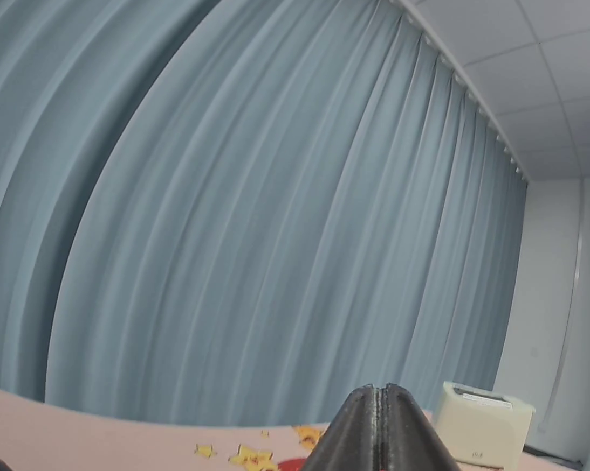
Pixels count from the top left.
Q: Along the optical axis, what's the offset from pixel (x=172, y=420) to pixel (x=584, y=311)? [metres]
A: 0.8
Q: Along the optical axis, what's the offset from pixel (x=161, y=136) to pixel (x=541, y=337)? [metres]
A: 1.0
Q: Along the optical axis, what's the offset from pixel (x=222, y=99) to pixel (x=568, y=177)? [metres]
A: 1.1
